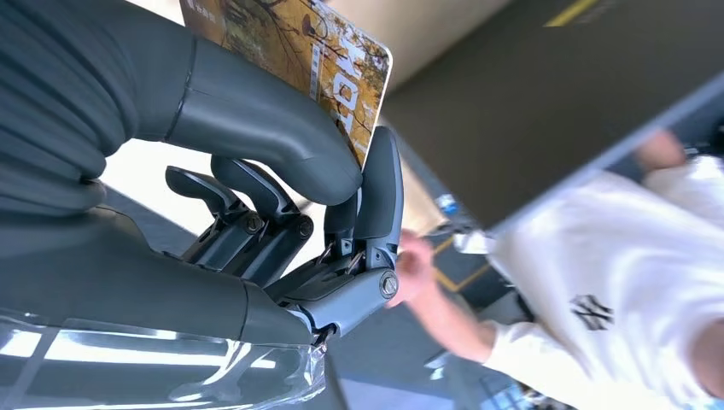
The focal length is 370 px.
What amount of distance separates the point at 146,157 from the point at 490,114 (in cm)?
29.6

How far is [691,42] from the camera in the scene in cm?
17.9

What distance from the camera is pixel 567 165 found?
0.565 ft

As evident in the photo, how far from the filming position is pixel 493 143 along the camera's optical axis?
21.8 cm

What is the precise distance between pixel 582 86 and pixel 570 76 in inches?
0.65

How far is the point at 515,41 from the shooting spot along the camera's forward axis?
11.40 inches

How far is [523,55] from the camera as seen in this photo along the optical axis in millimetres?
267

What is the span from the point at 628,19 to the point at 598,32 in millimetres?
16

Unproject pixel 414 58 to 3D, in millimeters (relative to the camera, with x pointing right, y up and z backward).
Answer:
(52, 147, -357)

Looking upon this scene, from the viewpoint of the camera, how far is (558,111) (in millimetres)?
202

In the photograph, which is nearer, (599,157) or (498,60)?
(599,157)

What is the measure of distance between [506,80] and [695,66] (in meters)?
0.108

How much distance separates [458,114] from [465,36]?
0.141 metres

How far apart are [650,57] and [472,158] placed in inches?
3.98

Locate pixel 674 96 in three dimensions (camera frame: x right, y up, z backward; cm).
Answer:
(13.9, 5.0, -16.2)

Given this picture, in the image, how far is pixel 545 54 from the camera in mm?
252

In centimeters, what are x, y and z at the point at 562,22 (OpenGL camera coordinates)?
(14.7, 13.7, -26.6)

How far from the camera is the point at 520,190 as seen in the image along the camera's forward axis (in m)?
0.180

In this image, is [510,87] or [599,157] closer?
[599,157]

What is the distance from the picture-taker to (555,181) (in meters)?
0.170
